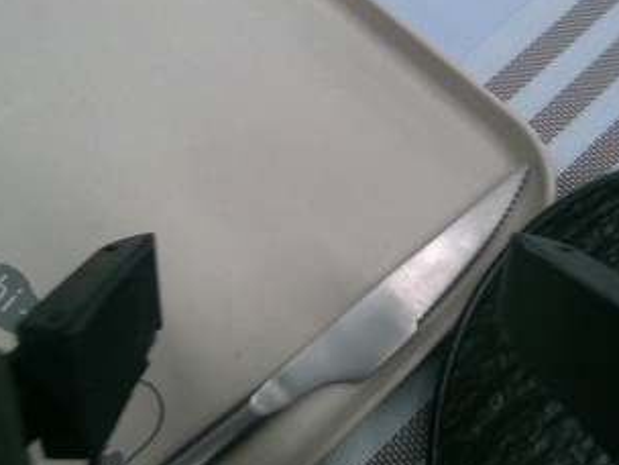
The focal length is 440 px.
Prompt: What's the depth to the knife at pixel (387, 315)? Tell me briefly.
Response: 6.2 inches or so.

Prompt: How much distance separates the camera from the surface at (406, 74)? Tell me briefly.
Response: Maybe 7.1 inches.

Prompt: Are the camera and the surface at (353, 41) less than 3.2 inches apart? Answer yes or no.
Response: No

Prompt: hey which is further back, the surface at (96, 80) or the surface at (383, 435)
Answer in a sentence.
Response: The surface at (96, 80), it's more distant.

